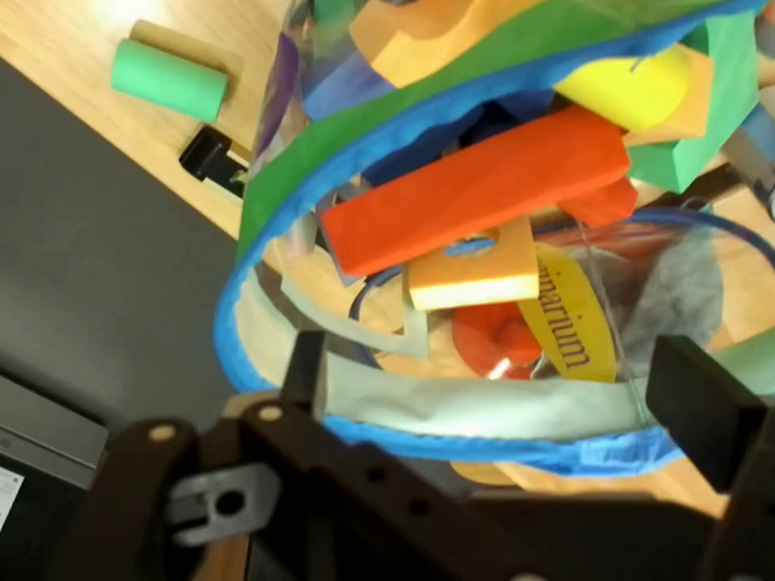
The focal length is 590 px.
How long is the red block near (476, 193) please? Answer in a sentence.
The estimated length of the red block near (476, 193) is 15.2 cm.
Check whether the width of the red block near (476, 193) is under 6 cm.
Yes.
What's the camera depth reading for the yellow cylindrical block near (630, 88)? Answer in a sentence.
From where the picture was taken, the yellow cylindrical block near (630, 88) is about 26.3 cm away.
